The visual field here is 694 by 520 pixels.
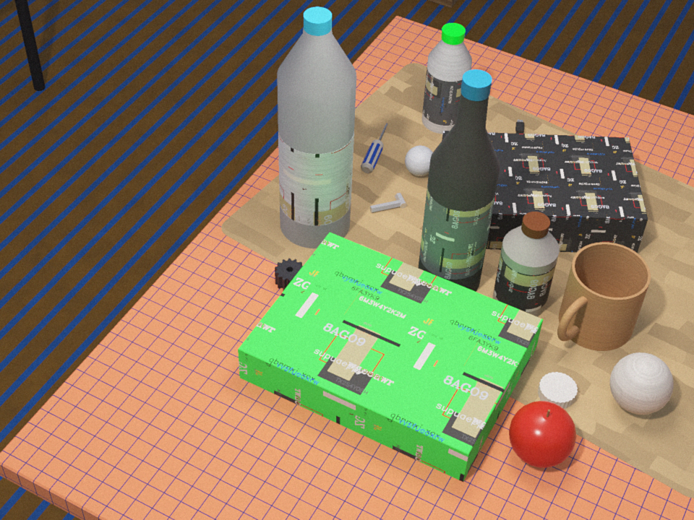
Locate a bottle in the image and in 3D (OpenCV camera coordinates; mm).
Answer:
[316, 134], at (-34, -139, 1245)

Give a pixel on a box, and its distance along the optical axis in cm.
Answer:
(392,353), 120.3 cm

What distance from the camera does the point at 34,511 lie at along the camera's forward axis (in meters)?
1.978

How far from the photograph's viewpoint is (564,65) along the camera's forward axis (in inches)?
114.80

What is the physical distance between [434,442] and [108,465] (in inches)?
13.28

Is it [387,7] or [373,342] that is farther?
[387,7]

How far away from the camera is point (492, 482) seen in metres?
1.158

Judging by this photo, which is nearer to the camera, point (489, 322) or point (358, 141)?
point (489, 322)

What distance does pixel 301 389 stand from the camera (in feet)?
3.910

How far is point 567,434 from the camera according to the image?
1.136 metres

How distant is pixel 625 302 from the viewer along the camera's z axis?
4.005 ft

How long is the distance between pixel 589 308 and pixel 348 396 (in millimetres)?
291

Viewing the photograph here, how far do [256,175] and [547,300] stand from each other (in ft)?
1.357

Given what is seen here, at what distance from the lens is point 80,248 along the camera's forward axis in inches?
95.13

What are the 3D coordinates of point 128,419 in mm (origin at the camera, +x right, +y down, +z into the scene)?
(-234, 171, 1197)

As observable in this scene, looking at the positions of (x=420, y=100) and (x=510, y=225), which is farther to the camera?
(x=420, y=100)

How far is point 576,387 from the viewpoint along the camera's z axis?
1229mm

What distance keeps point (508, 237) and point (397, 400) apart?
9.31 inches

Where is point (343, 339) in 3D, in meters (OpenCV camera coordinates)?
(-0.004, 0.087, 1.214)
